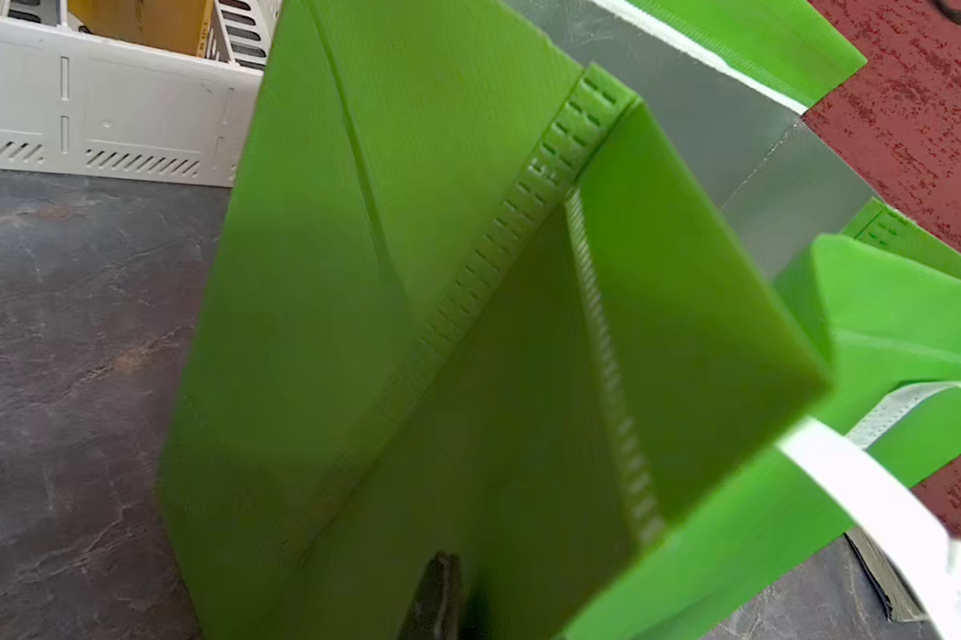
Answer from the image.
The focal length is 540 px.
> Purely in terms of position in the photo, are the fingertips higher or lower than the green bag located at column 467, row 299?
lower
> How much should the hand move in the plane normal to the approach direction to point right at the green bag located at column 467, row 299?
left by 0.3 cm / up by 3.4 cm
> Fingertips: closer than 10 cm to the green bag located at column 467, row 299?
yes
